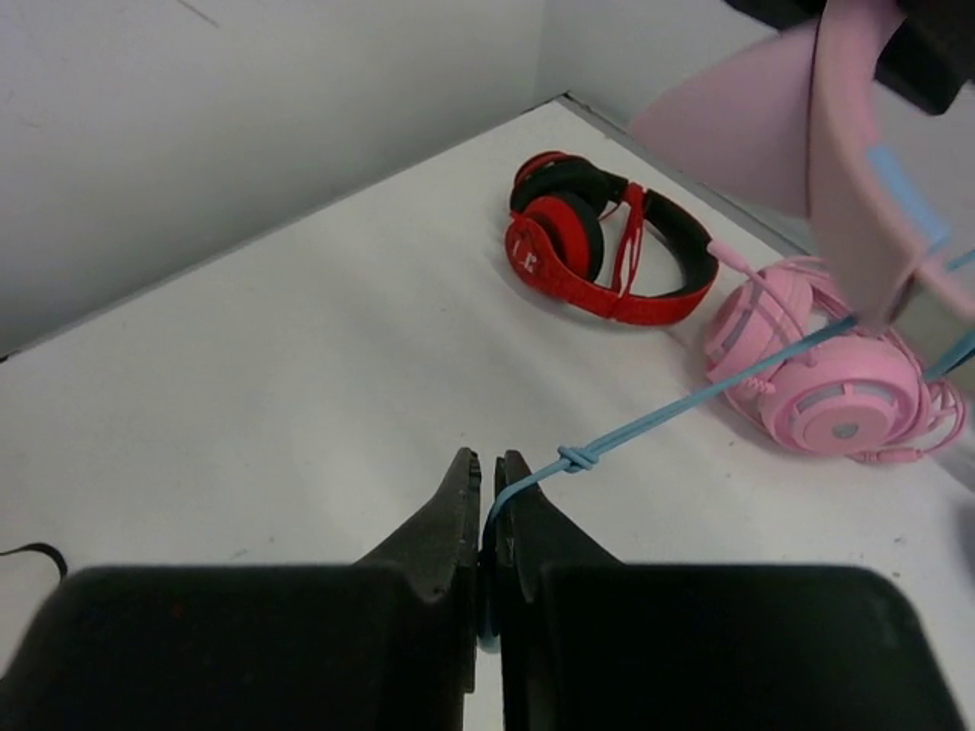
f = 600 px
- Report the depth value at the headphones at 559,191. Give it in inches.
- 20.4 in.
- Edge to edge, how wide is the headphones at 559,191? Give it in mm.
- 188 mm.
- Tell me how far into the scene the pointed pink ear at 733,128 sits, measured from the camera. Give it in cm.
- 12.7 cm.
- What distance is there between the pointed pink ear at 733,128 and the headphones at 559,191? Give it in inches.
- 15.9 in.
